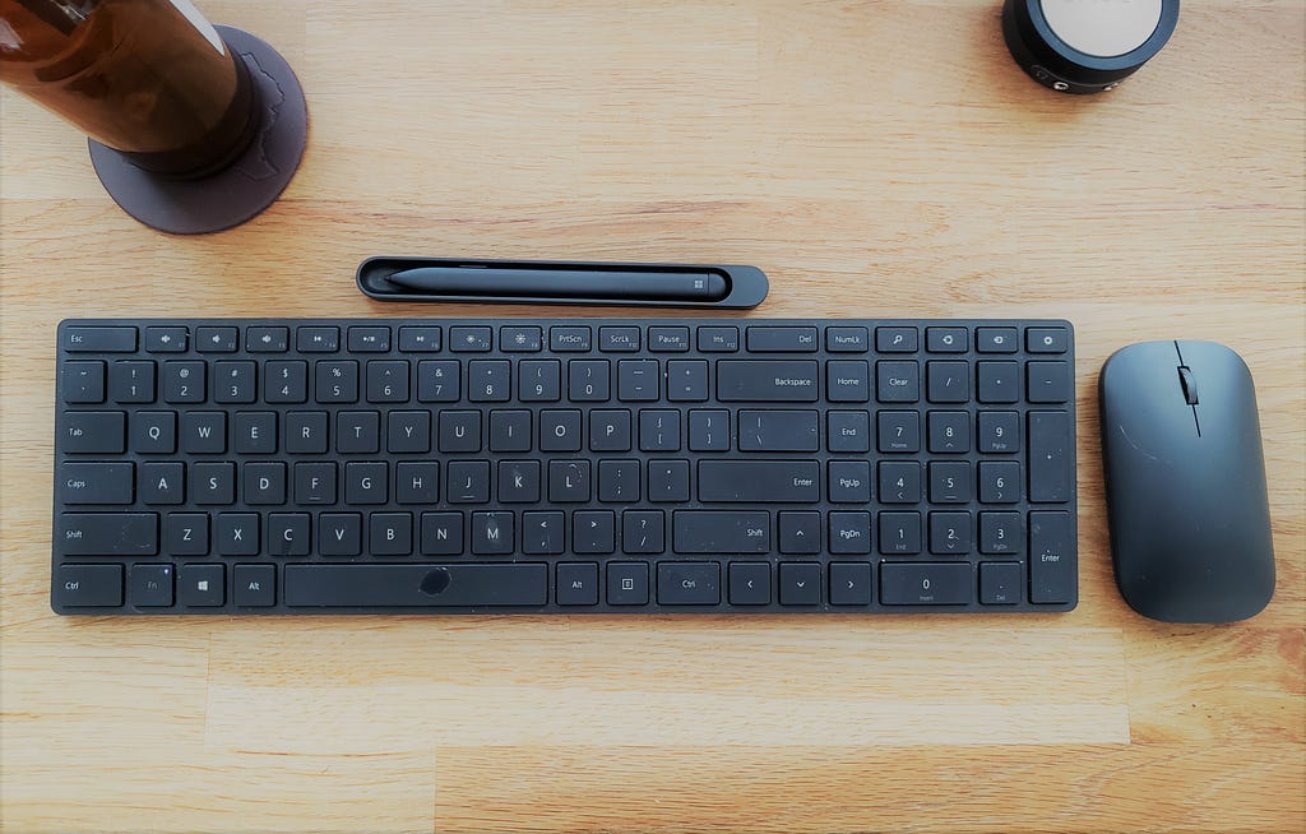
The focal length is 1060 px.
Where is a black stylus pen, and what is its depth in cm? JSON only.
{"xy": [564, 282], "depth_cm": 40.7}
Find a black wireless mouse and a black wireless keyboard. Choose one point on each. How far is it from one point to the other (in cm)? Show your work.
Black wireless mouse: pixel (1185, 483), depth ≈ 38.8 cm
Black wireless keyboard: pixel (560, 467), depth ≈ 39.4 cm
Gap across the image ≈ 22.9 cm
Depth gap = 39.4 − 38.8 = 0.6 cm
Total distance = √(gap across the image² + depth gap²) = √(22.9² + 0.6²) = 22.9 cm
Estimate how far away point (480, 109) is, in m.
0.42
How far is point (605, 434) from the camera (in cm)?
39.4
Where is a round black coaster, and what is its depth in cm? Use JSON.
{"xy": [232, 180], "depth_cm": 41.1}
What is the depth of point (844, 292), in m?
0.42
